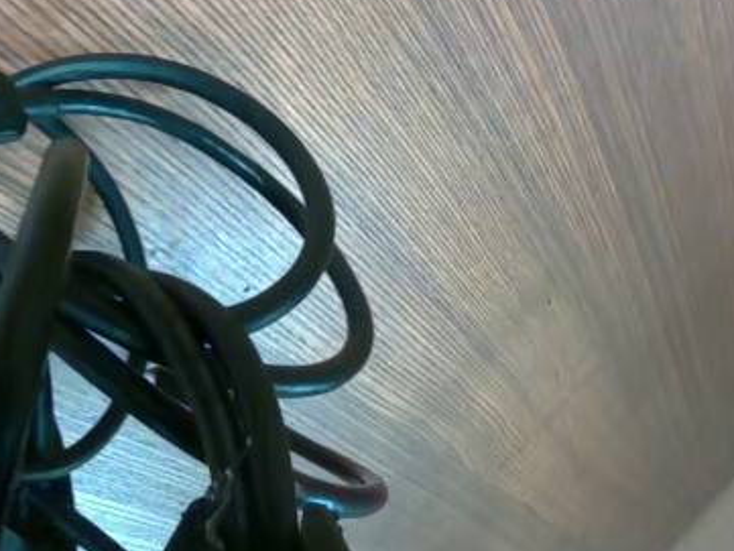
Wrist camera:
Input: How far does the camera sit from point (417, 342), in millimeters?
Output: About 294 mm.
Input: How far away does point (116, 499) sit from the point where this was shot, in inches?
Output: About 8.9 in.
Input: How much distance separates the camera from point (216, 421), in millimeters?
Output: About 90 mm.
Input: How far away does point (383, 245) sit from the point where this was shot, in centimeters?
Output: About 25.1 cm.
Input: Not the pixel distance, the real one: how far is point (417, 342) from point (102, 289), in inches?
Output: About 8.0 in.
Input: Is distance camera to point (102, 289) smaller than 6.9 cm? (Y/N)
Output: N.
